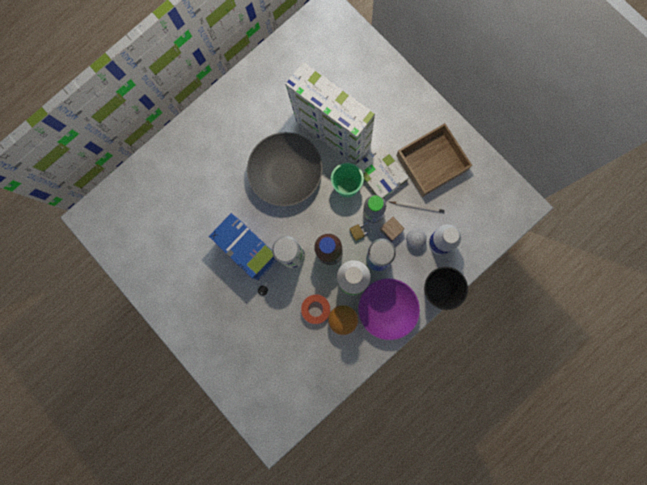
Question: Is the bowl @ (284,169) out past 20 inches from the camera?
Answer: yep

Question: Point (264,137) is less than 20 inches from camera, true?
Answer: nope

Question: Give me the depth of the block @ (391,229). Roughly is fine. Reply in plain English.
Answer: 43 inches or so.

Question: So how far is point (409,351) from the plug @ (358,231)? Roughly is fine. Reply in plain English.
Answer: The distance is about 35 inches.

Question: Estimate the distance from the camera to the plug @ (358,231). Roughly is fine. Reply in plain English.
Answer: Maybe 44 inches.

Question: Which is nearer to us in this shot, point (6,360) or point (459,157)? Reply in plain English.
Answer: That's point (459,157).

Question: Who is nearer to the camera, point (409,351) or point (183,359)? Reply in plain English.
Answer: It looks like point (183,359) is nearer.

